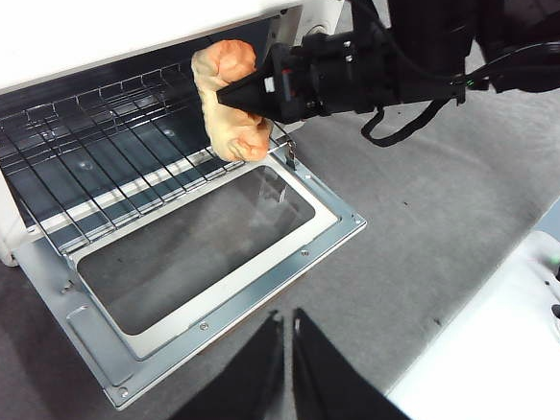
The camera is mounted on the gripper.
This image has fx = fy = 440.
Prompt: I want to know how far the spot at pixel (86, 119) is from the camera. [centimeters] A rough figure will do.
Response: 48 centimeters

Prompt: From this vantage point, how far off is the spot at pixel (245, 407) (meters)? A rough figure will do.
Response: 0.07 meters

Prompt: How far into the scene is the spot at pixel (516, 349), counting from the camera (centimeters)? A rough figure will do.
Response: 45 centimeters

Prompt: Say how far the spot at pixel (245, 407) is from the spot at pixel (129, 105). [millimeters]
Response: 486 millimeters

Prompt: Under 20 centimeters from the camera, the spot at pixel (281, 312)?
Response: no

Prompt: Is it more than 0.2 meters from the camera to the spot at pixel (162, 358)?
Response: yes

